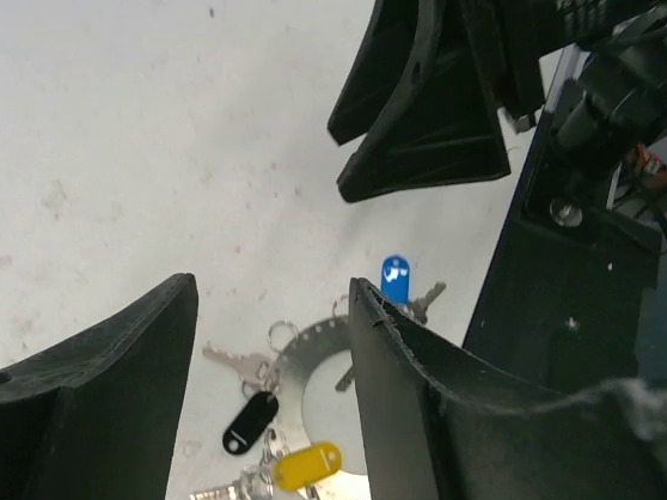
Suppose someone rolled the silver key at pixel (251, 483) directly at the blue-tagged key at pixel (395, 276). Would it head toward the right or left of the photo?
Options: left | right
right
Hauling the silver key at pixel (251, 483) over to the blue-tagged key at pixel (395, 276), which side of the silver key at pixel (251, 483) is the leading side, left or right?
Options: left | right
right
Cropping in from just one edge, from which edge, bottom or top, would the silver key at pixel (251, 483) survive longer than the blue-tagged key at pixel (395, 276)?
Options: top | bottom
top
